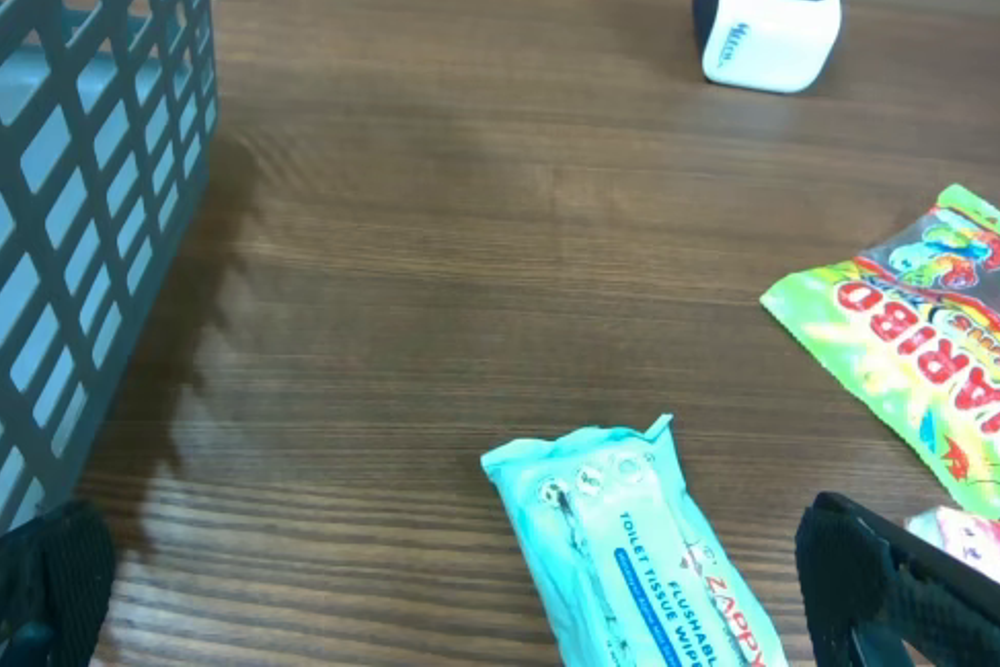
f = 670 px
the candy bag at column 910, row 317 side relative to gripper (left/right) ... Right
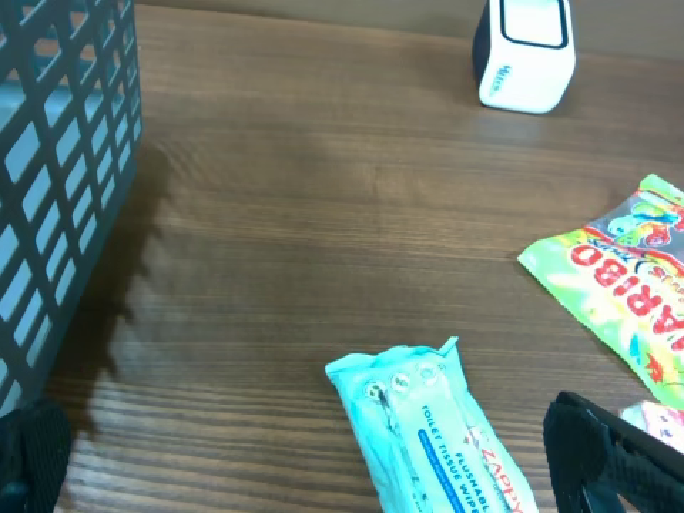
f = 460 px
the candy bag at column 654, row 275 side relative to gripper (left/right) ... Right
